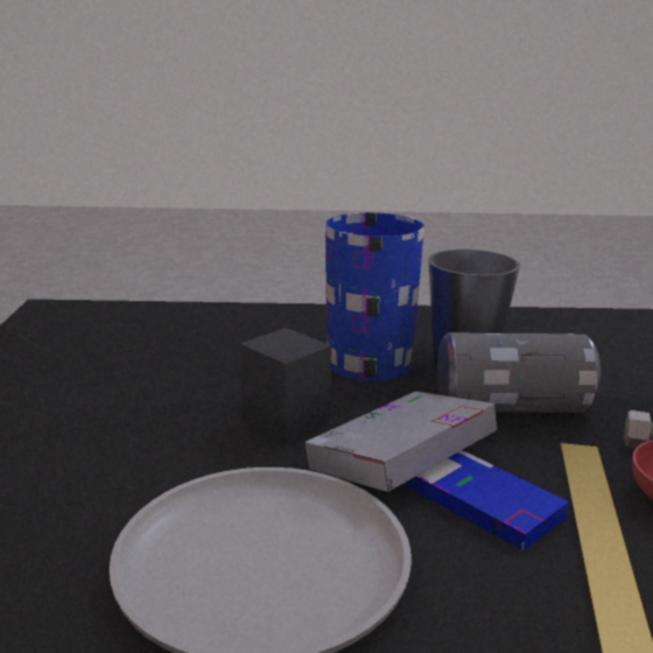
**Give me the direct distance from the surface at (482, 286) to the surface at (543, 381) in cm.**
10.3 cm

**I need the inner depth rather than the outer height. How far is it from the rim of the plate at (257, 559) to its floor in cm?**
1.2 cm

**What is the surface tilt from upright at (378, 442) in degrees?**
76°

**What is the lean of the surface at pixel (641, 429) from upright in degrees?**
30°

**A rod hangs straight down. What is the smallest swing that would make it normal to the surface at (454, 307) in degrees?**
83°

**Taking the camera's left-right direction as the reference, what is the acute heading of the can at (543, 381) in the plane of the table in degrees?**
1°

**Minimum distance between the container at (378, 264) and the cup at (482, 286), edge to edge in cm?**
0.6 cm

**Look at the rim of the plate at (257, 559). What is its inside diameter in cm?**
16.6 cm

